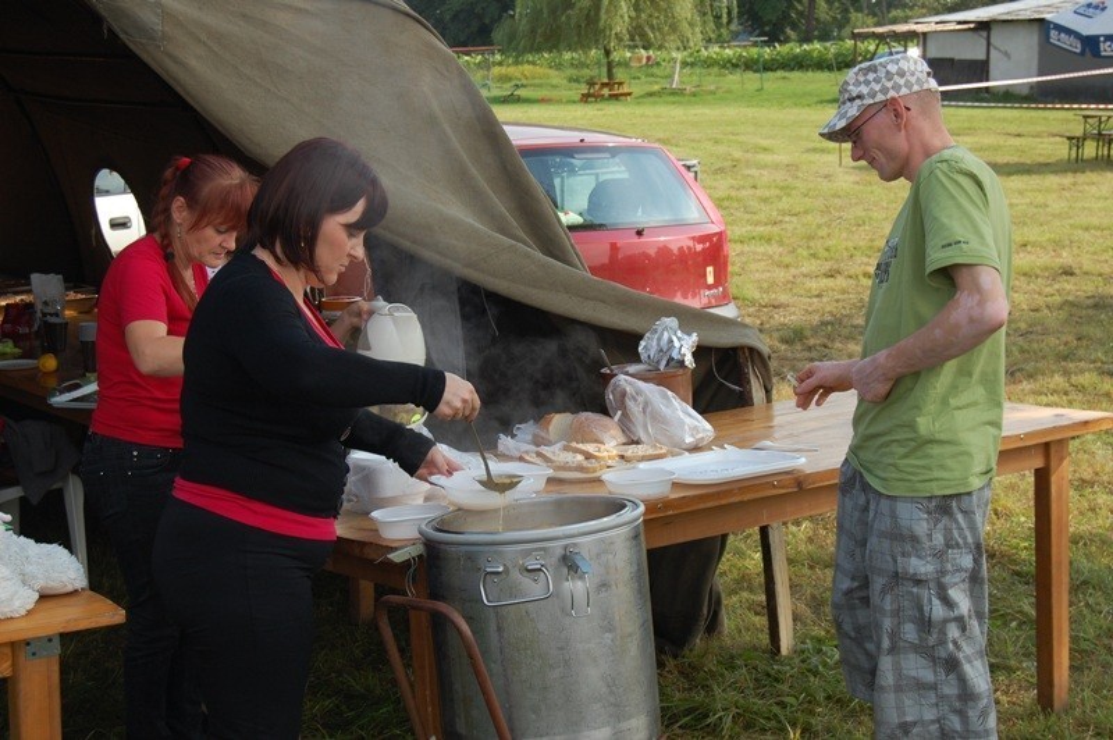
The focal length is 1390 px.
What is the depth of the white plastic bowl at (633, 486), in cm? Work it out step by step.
Edge pixels: (601, 480), (673, 484)
True span: about 16.4 cm
Span in the image = sqrt((673 - 601)^2 + (484 - 480)^2) = 72 px
Distance = focal length * true span / span in the image = 1390 * 16.4 / 72 = 316.6 cm
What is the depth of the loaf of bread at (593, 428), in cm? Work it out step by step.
Edge pixels: (566, 435), (627, 438)
True span: about 16.5 cm
Span in the image = sqrt((627 - 566)^2 + (438 - 435)^2) = 61 px
Distance = focal length * true span / span in the image = 1390 * 16.5 / 61 = 376.0 cm
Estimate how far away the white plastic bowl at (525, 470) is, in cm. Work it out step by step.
Edge pixels: (491, 465), (551, 473)
True span: about 14.6 cm
Span in the image = sqrt((551 - 491)^2 + (473 - 465)^2) = 61 px
Distance = focal length * true span / span in the image = 1390 * 14.6 / 61 = 332.7 cm
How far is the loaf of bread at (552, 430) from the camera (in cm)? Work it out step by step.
Edge pixels: (536, 443), (575, 414)
True span: about 13.3 cm
Span in the image = sqrt((575 - 536)^2 + (443 - 414)^2) = 49 px
Distance = focal length * true span / span in the image = 1390 * 13.3 / 49 = 377.3 cm
